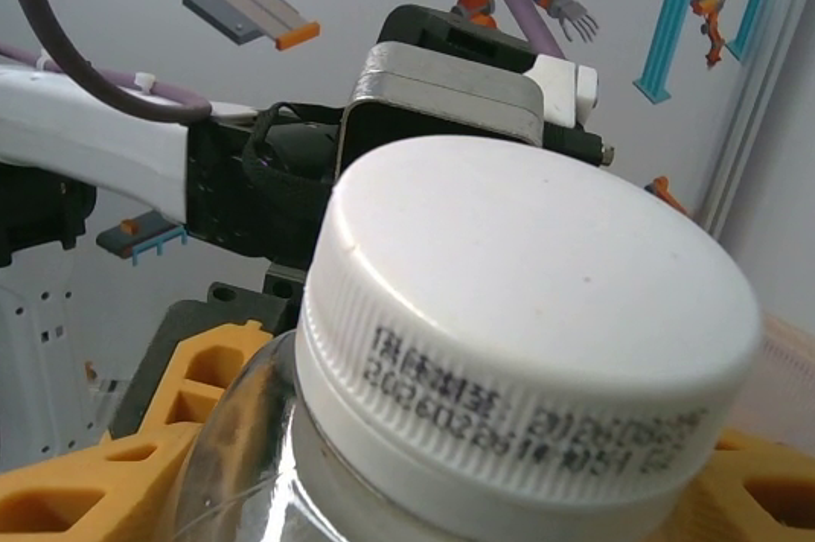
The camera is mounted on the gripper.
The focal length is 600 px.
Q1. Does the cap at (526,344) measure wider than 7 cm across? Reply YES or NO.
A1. NO

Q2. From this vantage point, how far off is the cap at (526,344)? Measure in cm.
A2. About 4.9 cm

